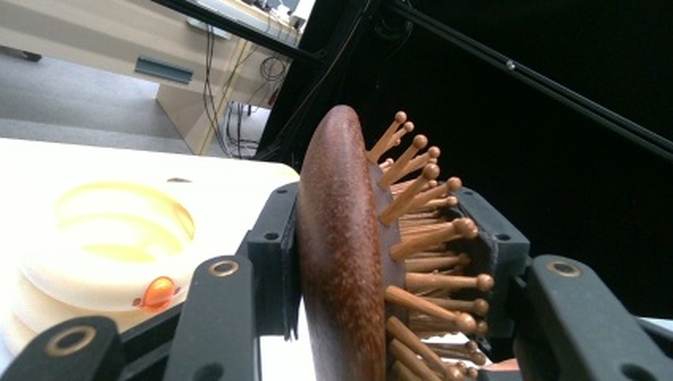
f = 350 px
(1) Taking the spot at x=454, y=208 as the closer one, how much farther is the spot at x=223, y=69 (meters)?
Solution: 1.37m
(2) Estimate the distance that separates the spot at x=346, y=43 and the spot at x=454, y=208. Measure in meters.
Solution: 1.36m
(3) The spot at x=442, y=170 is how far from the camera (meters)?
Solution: 1.29m
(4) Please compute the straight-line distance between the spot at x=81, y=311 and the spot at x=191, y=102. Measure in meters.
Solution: 1.64m
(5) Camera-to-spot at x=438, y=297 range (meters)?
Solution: 0.09m
